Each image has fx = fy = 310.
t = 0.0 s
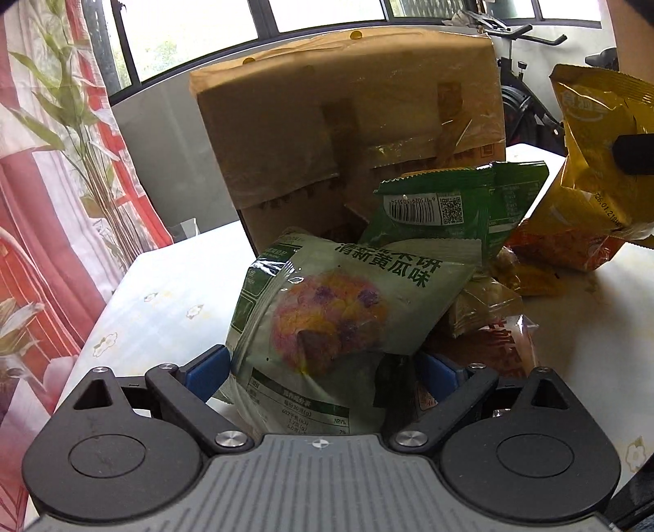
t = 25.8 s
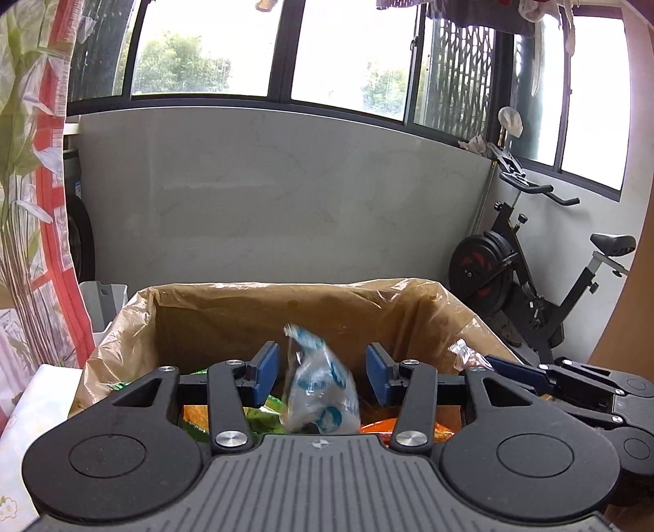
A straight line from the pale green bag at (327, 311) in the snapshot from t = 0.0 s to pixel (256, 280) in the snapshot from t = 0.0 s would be 0.049 meters long.
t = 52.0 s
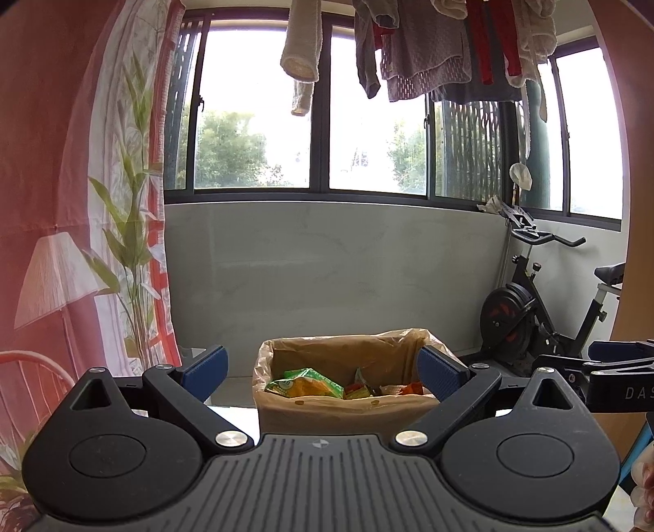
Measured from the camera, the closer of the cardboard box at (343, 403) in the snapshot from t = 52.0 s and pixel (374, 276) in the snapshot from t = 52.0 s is the cardboard box at (343, 403) in the snapshot from t = 52.0 s.
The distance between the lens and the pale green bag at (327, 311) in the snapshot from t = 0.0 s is 0.129 meters.
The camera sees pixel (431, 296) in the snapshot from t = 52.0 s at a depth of 1.868 meters.
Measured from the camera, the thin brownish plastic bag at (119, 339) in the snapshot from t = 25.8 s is 0.176 meters away.
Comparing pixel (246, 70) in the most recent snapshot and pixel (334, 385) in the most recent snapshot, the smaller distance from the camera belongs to pixel (334, 385) in the most recent snapshot.
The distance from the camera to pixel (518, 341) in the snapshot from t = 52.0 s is 1.525 meters.
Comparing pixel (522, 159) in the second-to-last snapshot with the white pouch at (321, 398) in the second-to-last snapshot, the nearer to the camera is the white pouch at (321, 398) in the second-to-last snapshot.
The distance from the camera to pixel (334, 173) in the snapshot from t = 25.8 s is 1.399 meters.
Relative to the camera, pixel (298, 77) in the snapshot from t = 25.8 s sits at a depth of 1.268 meters.
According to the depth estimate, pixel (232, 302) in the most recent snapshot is 1.595 meters from the camera.
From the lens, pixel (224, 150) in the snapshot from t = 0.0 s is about 0.235 meters away.
